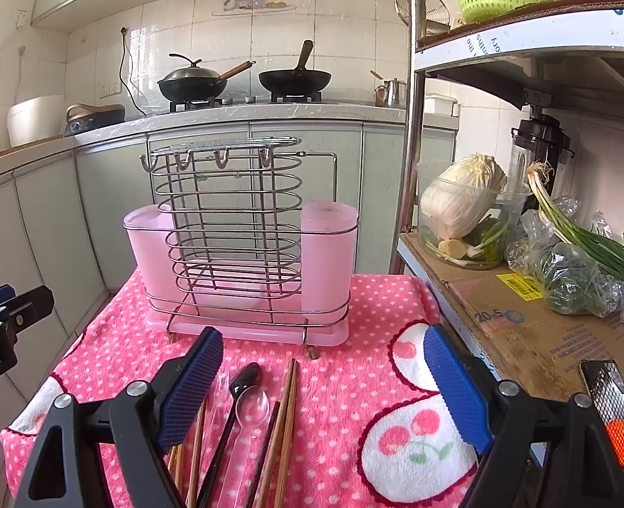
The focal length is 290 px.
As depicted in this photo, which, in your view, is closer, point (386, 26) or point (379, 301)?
point (379, 301)

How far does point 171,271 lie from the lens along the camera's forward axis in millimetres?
336

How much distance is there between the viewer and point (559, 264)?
0.318 meters

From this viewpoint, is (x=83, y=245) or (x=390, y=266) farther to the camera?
(x=83, y=245)

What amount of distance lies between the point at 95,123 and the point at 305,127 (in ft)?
2.883

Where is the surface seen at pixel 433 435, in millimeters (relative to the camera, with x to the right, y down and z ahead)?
(117, 180, 230)

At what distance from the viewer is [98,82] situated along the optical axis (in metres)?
1.171

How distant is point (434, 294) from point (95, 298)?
136.8 cm

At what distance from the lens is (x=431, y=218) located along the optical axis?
48.1cm

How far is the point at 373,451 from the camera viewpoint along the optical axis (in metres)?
0.225

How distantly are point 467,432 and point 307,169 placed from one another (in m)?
1.014

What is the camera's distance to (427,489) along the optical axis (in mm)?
181

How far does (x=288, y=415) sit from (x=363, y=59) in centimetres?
162.2

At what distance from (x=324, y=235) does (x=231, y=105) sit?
33.50 inches

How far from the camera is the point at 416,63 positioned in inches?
18.01

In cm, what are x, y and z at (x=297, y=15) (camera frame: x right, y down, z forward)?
(-9.1, -125.6, 117.1)

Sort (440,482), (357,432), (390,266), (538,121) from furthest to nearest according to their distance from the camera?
(390,266) > (538,121) > (357,432) > (440,482)

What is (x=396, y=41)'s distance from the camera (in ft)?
4.125

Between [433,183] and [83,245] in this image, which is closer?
[433,183]

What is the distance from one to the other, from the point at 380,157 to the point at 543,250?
0.746 meters

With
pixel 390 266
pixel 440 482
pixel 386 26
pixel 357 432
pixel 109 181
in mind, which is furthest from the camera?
pixel 386 26

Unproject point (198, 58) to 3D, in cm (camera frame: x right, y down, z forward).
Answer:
(-62.3, -103.8, 122.8)

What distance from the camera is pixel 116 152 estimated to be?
35.54 inches
